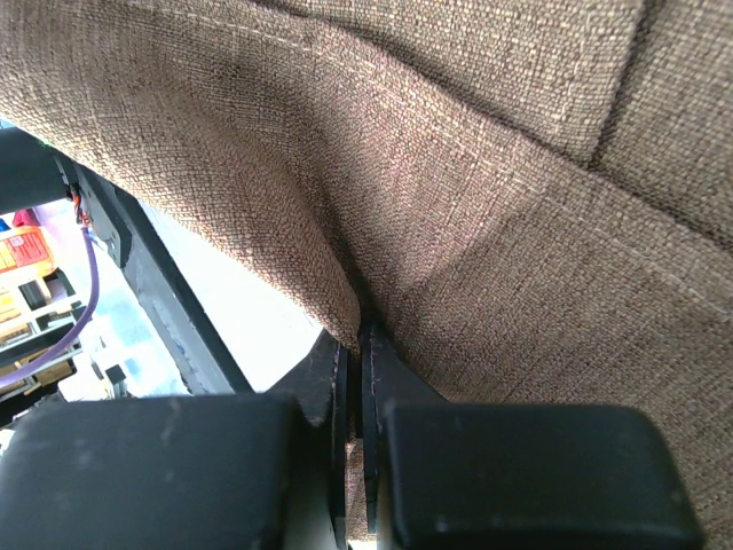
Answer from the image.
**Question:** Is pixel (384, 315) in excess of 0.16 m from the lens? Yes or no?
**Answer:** No

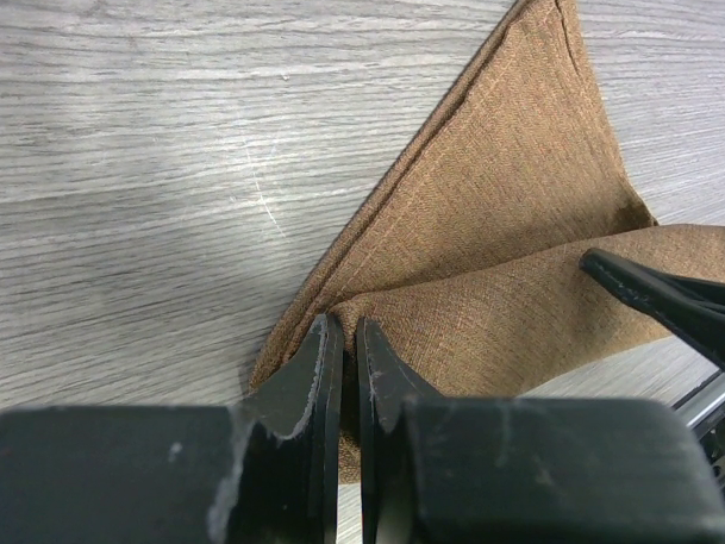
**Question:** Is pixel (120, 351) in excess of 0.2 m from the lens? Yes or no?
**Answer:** No

